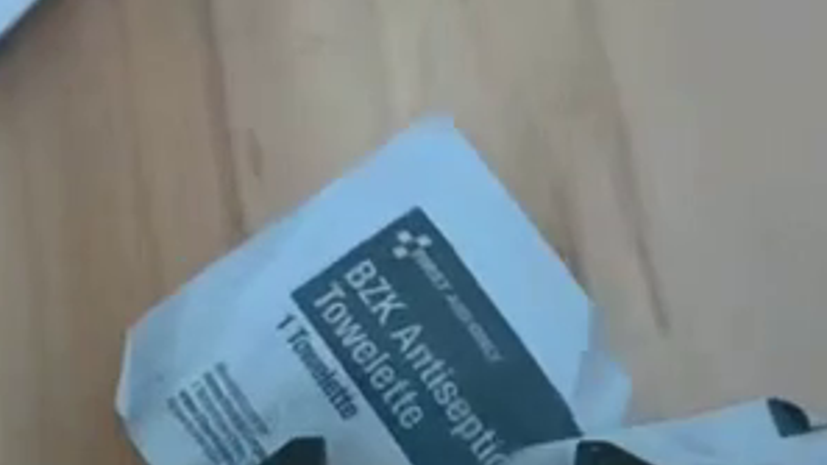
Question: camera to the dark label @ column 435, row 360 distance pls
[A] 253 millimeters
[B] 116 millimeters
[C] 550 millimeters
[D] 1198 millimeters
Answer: B

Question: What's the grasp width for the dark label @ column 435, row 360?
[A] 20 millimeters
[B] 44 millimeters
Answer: A

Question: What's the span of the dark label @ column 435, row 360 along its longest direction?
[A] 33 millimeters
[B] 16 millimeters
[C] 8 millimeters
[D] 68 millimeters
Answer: A

